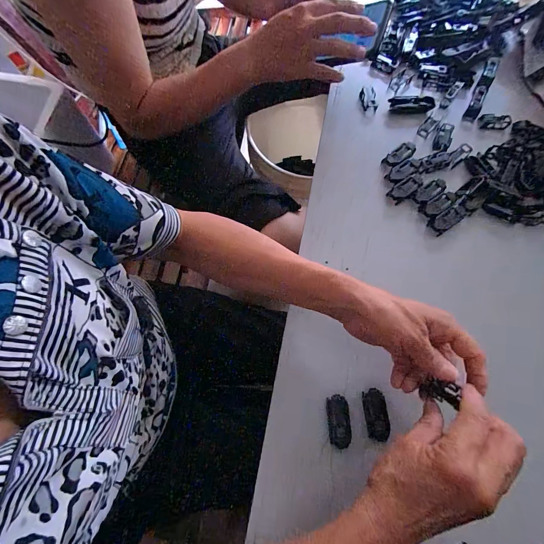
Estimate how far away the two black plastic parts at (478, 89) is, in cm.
45.4
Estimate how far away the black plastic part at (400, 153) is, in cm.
41.9
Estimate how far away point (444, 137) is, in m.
0.426
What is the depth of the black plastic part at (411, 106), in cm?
44.7
